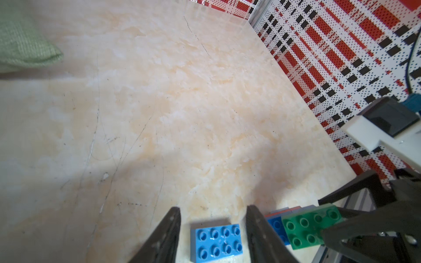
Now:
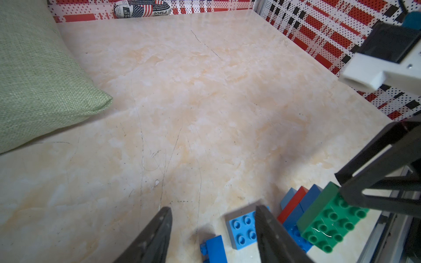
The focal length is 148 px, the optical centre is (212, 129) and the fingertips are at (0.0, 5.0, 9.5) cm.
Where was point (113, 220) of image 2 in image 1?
[25, 219]
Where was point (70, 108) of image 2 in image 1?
out of view
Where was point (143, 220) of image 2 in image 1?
[75, 223]
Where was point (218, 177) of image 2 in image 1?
[183, 181]
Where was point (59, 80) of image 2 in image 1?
out of view
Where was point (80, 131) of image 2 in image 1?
[4, 87]
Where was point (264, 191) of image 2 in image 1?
[229, 203]
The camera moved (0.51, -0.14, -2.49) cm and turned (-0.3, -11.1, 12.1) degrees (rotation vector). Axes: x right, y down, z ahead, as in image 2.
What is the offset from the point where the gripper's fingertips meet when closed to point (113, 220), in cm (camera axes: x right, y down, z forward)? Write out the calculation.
In image 1: (25, 219)
Lens distortion: small, but non-square pixels can throw off triangulation
Depth ≈ 18.8 cm
Right of the camera ≈ -12.7 cm
Down from the camera ≈ 10.9 cm
Offset = (right, down, depth) − fingertips = (-12.7, 10.9, 18.8) − (0.0, 5.0, 9.5) = (-12.7, 5.9, 9.3) cm
Between the fingers? no
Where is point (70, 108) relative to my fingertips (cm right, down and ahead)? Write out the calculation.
In image 1: out of view, so can't triangulate
Depth ≈ 15.6 cm
Right of the camera = (x − centre x) × depth / focal length = (70 − 212) × 15.6 / 148 = -15.0 cm
Down from the camera = (y − centre y) × depth / focal length = (108 − 129) × 15.6 / 148 = -2.2 cm
Offset = (right, down, depth) − fingertips = (-15.0, -2.2, 15.6) − (0.0, 5.0, 9.5) = (-15.0, -7.2, 6.1) cm
Between the fingers? no
